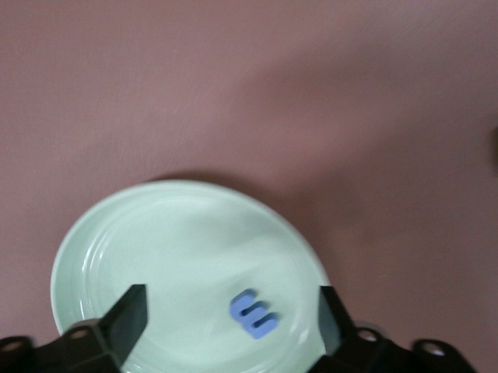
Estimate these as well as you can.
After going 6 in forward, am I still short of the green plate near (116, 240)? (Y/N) N.
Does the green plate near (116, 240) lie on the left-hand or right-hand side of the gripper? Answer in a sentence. With respect to the fingers, the green plate near (116, 240) is located on the left.
